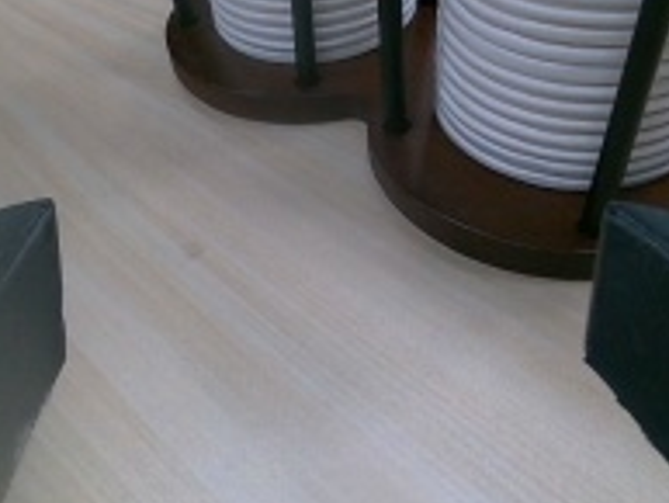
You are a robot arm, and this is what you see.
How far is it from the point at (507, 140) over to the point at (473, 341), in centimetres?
5.3 cm
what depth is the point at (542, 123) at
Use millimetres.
190 mm
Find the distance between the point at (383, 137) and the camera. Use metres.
0.226 m
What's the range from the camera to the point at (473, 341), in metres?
0.188 m
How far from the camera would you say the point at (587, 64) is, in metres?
0.175 m
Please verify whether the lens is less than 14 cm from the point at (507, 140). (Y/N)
N
